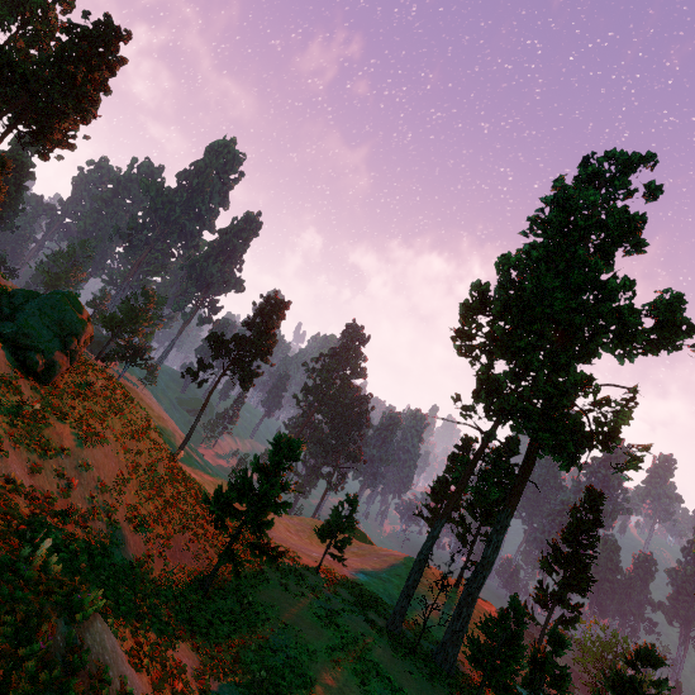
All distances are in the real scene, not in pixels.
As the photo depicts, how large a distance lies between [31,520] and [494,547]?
26425 millimetres

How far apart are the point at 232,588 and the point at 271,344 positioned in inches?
1373

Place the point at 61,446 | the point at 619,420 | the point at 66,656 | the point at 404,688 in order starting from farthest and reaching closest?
1. the point at 619,420
2. the point at 404,688
3. the point at 61,446
4. the point at 66,656

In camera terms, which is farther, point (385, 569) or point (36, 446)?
point (385, 569)

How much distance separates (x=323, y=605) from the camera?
2497 centimetres

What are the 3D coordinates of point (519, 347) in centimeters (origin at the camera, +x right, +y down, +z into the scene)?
(1134, -5, 2662)

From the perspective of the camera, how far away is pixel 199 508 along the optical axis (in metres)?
26.9

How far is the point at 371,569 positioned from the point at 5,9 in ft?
238

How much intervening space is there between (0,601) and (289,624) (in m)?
18.0

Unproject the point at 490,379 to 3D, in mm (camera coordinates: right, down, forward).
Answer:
(9725, 2087, 27564)

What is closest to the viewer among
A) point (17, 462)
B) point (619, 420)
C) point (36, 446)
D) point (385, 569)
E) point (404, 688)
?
point (17, 462)

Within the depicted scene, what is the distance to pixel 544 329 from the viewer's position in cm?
2981

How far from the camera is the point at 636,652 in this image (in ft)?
84.7

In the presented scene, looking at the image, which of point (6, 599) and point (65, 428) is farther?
point (65, 428)

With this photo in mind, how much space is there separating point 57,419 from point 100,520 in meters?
4.60

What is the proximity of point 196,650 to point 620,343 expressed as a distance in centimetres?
2871

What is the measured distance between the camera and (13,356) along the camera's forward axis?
673 inches

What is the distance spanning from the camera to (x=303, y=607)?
24.0 meters

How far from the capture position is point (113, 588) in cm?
1393

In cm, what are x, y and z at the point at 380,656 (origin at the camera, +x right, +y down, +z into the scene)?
(179, 1652, 2250)

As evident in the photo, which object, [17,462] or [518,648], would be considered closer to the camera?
[17,462]

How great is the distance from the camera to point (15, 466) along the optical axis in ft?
44.3

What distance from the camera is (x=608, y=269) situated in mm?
34242
